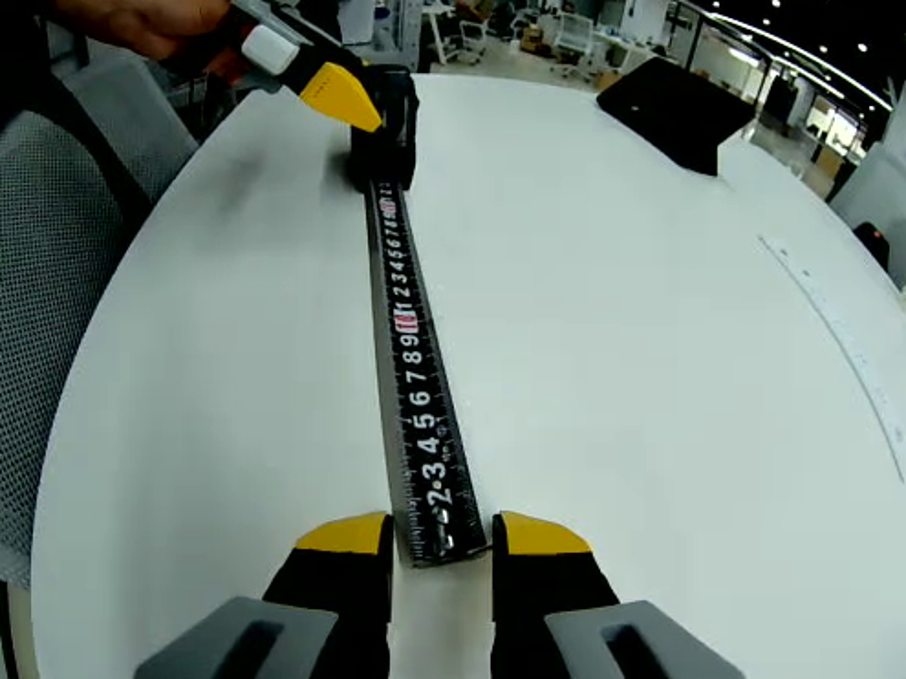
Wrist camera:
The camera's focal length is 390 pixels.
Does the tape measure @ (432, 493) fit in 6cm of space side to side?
yes

